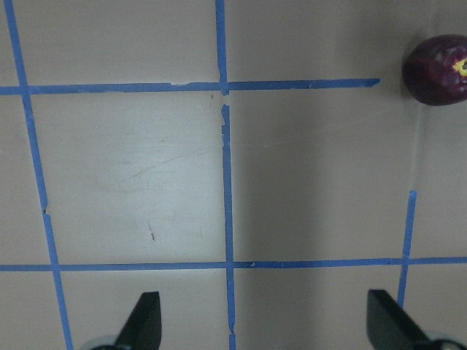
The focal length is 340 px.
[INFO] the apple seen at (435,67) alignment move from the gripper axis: 19.1cm to the right and 14.7cm up.
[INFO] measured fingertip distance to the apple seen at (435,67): 31.7cm.
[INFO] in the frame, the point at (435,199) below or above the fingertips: Above.
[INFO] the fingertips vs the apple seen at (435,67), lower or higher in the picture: Lower.
